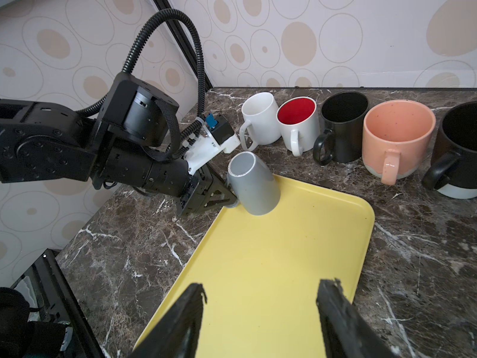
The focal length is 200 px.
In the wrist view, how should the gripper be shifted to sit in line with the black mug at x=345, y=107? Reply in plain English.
Adjust 166 mm right and 25 mm up.

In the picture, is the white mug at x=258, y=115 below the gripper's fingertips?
No.

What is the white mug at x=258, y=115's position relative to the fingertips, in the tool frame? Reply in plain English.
About 0 mm left, 2 mm up and 389 mm forward.

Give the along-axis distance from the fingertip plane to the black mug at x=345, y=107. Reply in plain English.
334 mm forward.

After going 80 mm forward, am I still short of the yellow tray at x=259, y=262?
yes

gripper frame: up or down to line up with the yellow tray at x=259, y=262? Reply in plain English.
For pointing at the yellow tray at x=259, y=262, the required vertical shift in the gripper's own frame is down.

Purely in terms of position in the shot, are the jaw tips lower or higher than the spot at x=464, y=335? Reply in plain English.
In the shot, the jaw tips appear higher than the spot at x=464, y=335.

